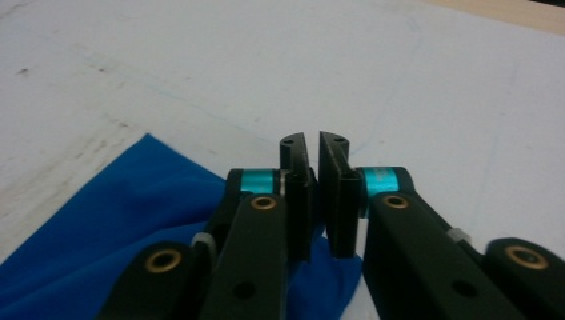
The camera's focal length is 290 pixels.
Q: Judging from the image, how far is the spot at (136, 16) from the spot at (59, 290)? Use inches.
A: 10.1 in
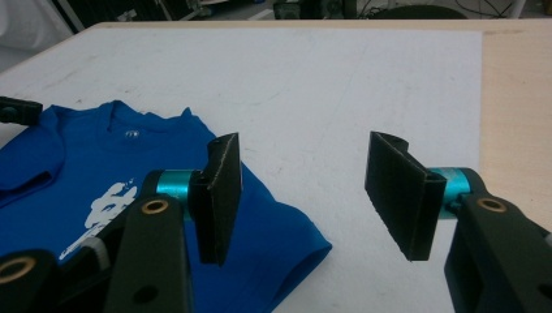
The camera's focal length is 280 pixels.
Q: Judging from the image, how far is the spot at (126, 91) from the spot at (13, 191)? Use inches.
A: 7.1 in
